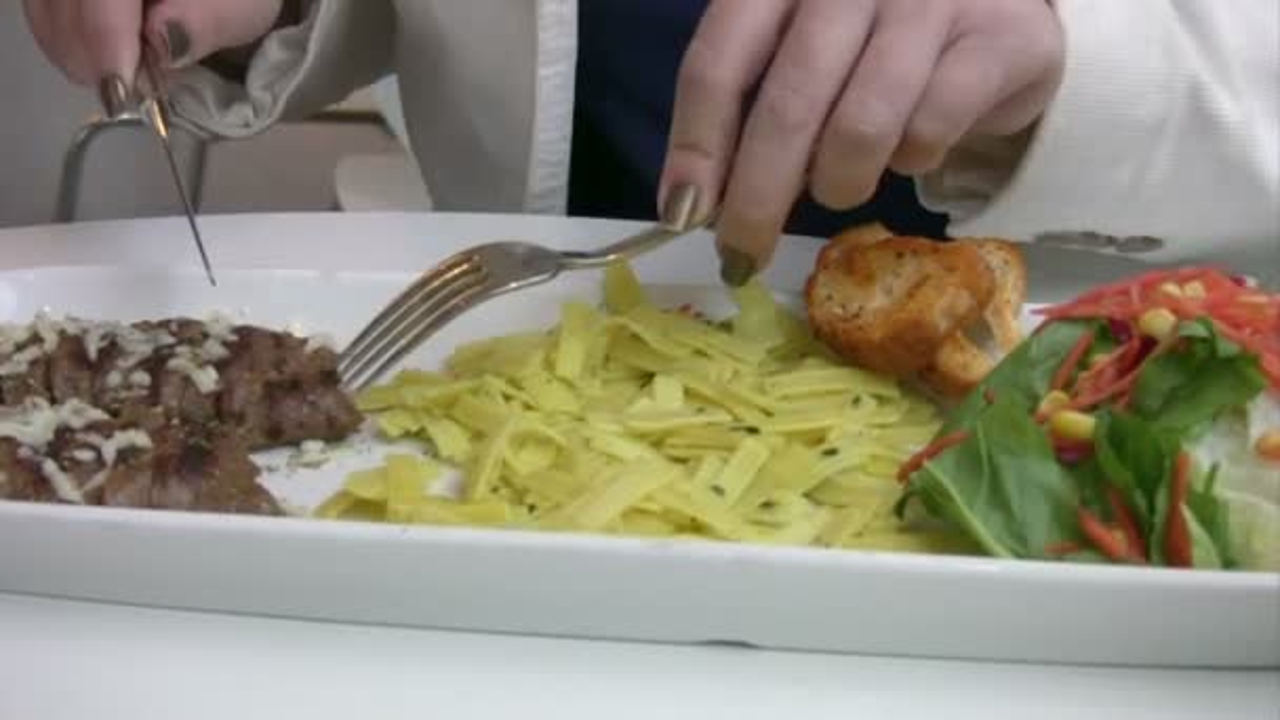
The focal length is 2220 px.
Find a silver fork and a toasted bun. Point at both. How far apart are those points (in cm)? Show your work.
Silver fork: at (489, 283), depth ≈ 65.9 cm
Toasted bun: at (918, 304), depth ≈ 64.5 cm
Gap across the image ≈ 12.6 cm
Depth gap = 65.9 - 64.5 = 1.4 cm
Distance = sqrt(gap across the image^2 + depth gap^2) = sqrt(12.6^2 + 1.4^2) = 12.7 cm
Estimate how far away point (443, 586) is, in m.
0.545
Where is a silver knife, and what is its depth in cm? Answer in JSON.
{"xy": [161, 129], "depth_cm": 68.3}
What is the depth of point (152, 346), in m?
0.660
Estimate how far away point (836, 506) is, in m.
0.610
